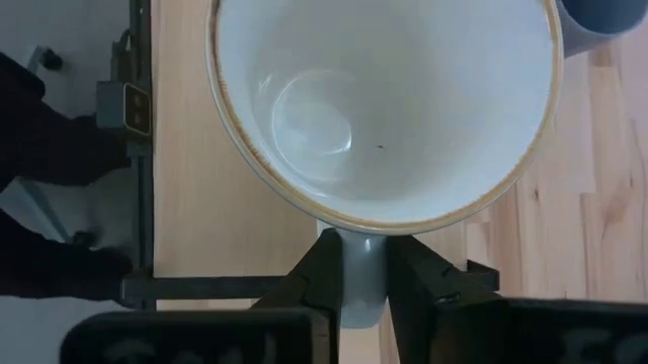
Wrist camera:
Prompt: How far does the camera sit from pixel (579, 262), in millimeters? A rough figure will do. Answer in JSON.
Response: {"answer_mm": 374}

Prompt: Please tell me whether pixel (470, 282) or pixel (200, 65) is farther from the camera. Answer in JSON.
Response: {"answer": "pixel (200, 65)"}

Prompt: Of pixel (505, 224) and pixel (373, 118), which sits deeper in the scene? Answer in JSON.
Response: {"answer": "pixel (505, 224)"}

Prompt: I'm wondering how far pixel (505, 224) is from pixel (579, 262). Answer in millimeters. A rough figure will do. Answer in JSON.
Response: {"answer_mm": 99}

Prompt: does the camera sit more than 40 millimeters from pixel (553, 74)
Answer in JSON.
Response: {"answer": true}

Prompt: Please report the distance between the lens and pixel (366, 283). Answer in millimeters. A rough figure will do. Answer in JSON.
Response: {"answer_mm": 95}

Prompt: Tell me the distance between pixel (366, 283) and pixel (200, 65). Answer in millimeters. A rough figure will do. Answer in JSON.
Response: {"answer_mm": 177}

